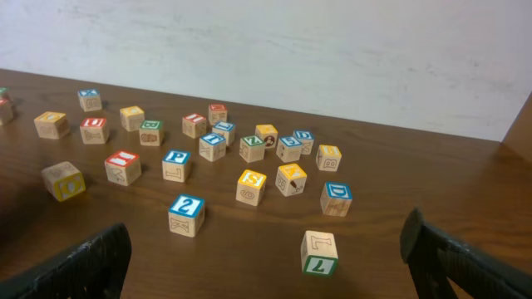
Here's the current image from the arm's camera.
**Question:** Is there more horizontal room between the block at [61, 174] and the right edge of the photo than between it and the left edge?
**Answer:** yes

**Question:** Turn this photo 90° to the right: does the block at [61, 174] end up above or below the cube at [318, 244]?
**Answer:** above

